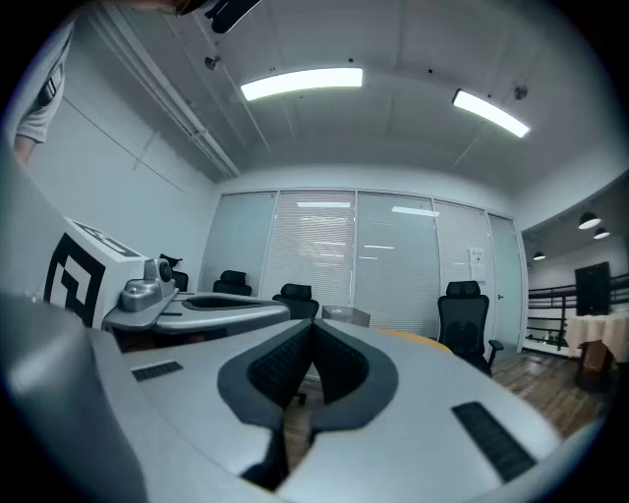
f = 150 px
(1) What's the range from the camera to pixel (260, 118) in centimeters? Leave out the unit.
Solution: 195
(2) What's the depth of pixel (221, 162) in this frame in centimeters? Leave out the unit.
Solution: 192
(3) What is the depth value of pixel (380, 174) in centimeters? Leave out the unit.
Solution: 189
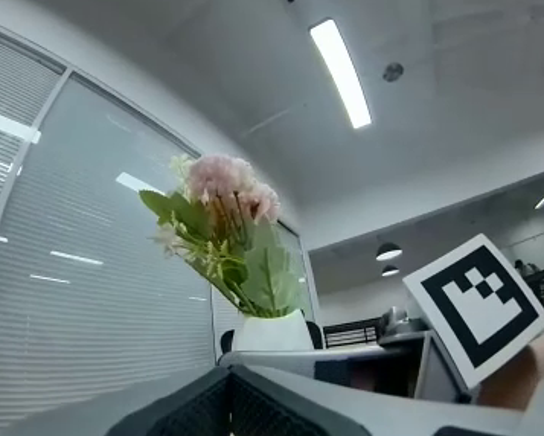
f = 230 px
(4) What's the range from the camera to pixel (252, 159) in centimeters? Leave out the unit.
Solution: 265
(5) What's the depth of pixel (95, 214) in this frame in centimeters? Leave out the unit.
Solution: 78
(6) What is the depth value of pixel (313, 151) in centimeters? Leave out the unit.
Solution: 359
